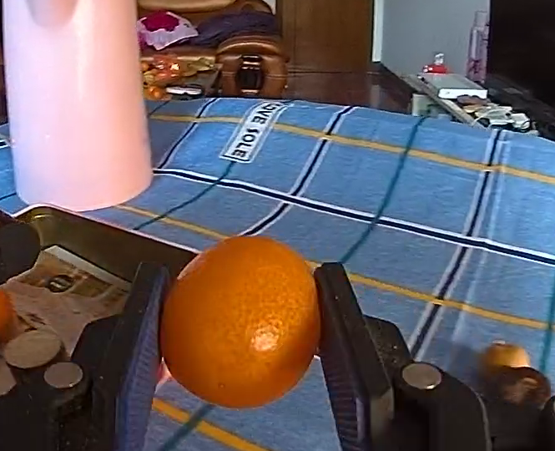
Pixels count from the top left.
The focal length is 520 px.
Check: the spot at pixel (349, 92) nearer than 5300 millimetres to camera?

yes

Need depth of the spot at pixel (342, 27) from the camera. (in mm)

4258

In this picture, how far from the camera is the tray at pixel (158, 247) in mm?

307

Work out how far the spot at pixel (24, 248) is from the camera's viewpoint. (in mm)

173

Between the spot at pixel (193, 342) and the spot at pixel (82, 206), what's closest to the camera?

spot at pixel (193, 342)

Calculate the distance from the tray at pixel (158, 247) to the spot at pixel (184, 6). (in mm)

3714

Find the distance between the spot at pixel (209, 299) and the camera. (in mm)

103

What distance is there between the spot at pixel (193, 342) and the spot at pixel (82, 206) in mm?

369

